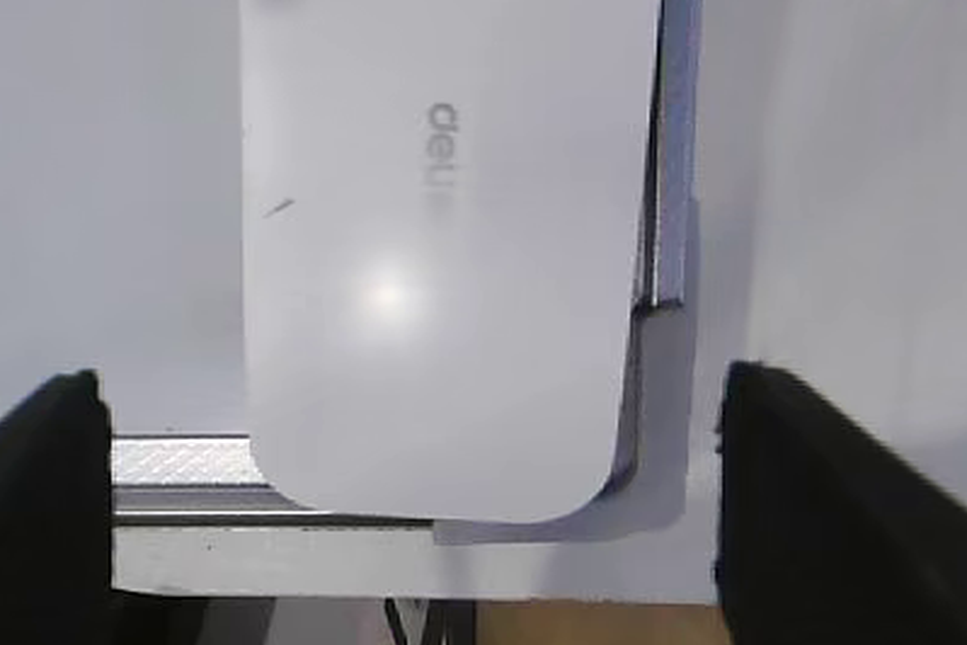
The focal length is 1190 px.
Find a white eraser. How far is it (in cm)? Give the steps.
Pixel: (454, 95)
Opposite edges: (243, 95), (650, 117)
Span in the image = √((650 − 243)² + (117 − 95)²) = 408 px
True span ≈ 6.0 cm
Depth = focal length × true span / span in the image = 1190 × 6.0 / 408 = 17.5 cm
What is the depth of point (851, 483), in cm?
9.4
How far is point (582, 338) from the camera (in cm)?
18.8
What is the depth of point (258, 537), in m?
0.251
